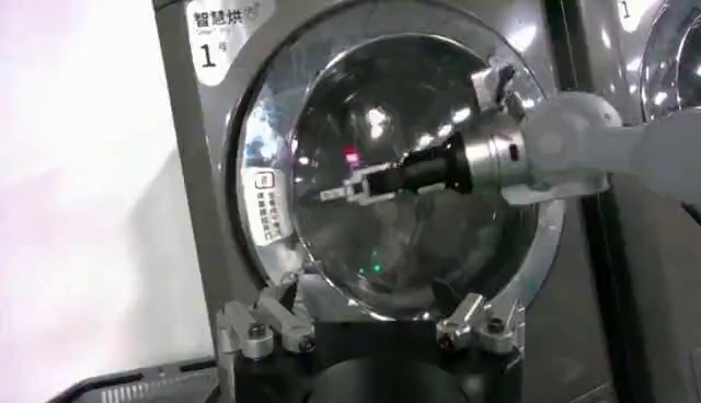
Prompt: Kindly provide the distance between point (153,140) and the door at (427,246).
Response: Around 108.0 cm

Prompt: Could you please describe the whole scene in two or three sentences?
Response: A grey machine with a large round, glossy door fills the middle of the view, with a label reading "1" and Chinese characters at its upper left. A white robot arm with a black and silver end reaches in from the right in front of the door, while metal gripper parts show at the bottom. Part of a similar machine is visible on the right, and a bright white surface is on the left.

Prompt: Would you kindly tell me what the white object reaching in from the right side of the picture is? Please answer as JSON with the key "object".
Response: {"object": "robot arm"}

Prompt: From this vantage point, how far off is the door at (427,246)?
Response: Around 61.7 cm

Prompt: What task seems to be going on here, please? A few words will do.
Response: Apparently operating a dryer's door

